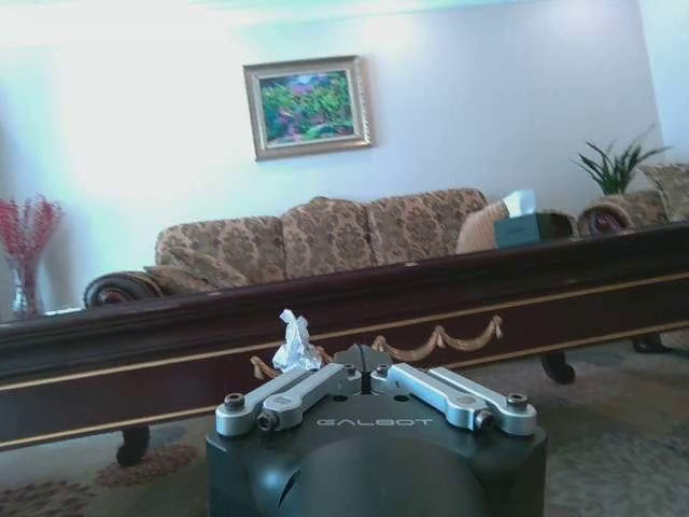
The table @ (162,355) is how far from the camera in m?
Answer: 0.72 m
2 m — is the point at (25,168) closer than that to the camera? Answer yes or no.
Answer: no
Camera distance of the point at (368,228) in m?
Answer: 2.61 m
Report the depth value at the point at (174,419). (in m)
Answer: 0.72 m
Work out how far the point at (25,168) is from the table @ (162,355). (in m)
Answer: 2.76 m
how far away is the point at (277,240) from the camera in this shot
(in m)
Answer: 2.56 m
